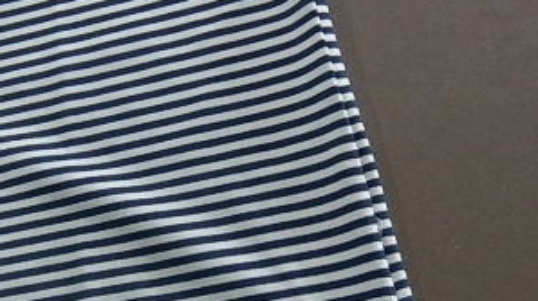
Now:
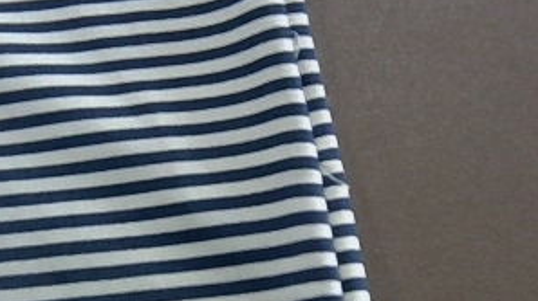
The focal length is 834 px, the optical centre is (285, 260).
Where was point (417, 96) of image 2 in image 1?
[464, 252]
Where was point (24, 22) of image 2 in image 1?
[204, 219]
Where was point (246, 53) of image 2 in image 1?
[348, 232]
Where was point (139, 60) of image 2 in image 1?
[279, 240]
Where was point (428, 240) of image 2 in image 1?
out of view
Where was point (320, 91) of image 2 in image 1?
[398, 256]
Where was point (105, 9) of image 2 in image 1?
[254, 206]
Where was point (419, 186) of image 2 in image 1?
out of view
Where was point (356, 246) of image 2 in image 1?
out of view
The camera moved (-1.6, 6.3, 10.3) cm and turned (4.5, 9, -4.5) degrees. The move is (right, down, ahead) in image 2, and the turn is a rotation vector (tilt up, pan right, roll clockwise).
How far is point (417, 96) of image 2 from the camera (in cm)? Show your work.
Same point in image 1: (464, 252)
Lens distortion: small
With the camera's turn undone = (464, 252) rotated by (-4.5, -9, 4.5) degrees = (328, 326)
Parallax in y = 326 - 96 = 230 px
Pixels from centre = 326 - 260 = 66 px
Depth = (focal length * move down - pixels from centre * move ahead) / parallax = (834 * 6.3 - 66 * 10.3) / 230 = (5254.2 - 679.8) / 230 = 4574.4 / 230 = 19.9 cm
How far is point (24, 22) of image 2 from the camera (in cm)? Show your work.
Same point in image 1: (204, 219)
Lens distortion: small
With the camera's turn undone = (204, 219) rotated by (-4.5, -9, 4.5) degrees = (70, 273)
Parallax in y = 273 - 22 = 251 px
Pixels from centre = 273 - 260 = 13 px
Depth = (focal length * move down - pixels from centre * move ahead) / parallax = (834 * 6.3 - 13 * 10.3) / 251 = (5254.2 - 133.9) / 251 = 5120.3 / 251 = 20.4 cm
